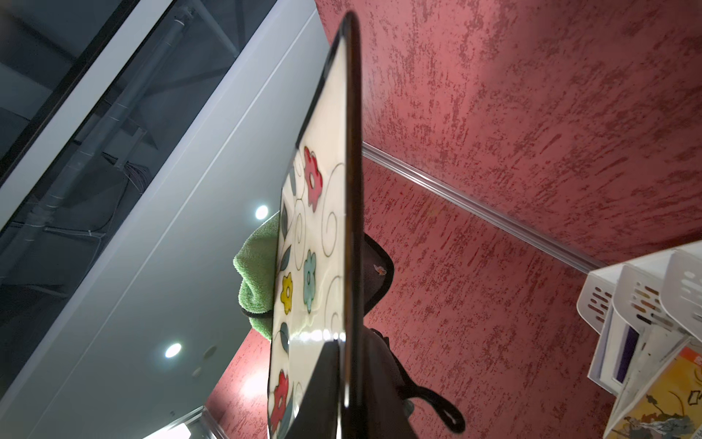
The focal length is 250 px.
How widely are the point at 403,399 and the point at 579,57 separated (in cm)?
39.3

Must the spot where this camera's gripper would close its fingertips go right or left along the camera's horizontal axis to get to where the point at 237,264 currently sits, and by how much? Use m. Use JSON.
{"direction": "left", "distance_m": 0.120}

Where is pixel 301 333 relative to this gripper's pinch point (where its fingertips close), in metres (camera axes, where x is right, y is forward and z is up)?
(-0.027, 0.048, -0.014)

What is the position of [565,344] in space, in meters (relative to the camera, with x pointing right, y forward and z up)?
(0.579, 0.648, -0.320)

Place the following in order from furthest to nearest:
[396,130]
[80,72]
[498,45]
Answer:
[80,72]
[396,130]
[498,45]

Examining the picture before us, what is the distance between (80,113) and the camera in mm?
1060

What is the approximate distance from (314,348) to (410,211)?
0.765 m

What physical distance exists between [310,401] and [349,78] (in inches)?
3.53

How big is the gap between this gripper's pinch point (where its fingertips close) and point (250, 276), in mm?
198

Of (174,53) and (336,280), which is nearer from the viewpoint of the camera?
(336,280)

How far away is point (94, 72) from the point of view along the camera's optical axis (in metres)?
1.039

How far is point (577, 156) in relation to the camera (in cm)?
41.2

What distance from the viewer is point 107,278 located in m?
1.505

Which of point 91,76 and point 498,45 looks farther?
point 91,76

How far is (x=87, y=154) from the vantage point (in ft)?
4.382

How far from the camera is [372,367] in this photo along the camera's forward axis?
77 millimetres

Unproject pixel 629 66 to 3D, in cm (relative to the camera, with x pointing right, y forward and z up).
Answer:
(31.0, 26.9, 15.2)

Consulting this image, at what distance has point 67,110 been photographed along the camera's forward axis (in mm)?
1020

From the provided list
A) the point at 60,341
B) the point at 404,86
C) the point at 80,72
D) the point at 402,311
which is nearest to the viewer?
the point at 404,86

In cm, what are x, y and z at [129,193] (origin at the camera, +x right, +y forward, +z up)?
(-146.7, 166.3, 13.5)

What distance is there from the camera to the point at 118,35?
1.048 m

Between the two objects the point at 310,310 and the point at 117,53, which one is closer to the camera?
the point at 310,310

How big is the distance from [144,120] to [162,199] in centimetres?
52.3

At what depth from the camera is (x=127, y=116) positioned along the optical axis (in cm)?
142.7

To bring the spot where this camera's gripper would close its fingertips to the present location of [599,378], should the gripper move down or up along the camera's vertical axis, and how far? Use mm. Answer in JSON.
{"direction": "down", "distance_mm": 187}

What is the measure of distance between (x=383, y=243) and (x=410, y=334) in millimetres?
273

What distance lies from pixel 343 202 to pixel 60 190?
1958 millimetres
